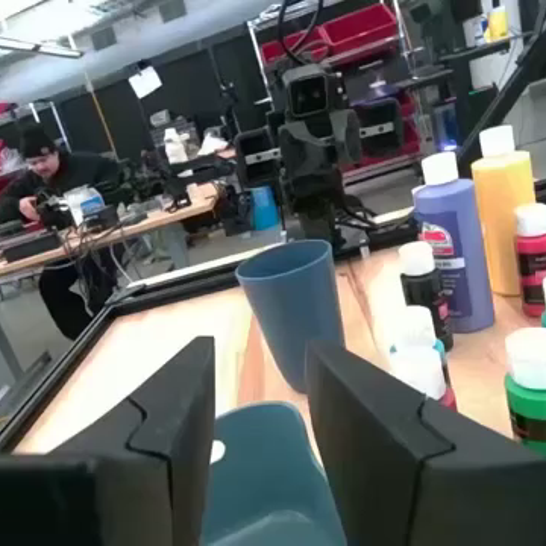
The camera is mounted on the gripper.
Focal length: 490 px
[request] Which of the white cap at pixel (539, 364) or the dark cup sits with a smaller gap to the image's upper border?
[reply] the dark cup
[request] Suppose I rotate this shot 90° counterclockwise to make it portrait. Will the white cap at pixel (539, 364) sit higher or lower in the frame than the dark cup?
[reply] higher
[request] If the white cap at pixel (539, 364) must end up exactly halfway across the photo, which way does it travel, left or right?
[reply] left
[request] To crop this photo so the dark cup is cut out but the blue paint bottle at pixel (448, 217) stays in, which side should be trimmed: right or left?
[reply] left
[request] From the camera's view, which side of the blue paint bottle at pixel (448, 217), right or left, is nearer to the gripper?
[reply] left
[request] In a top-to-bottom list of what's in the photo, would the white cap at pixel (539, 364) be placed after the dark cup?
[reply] yes
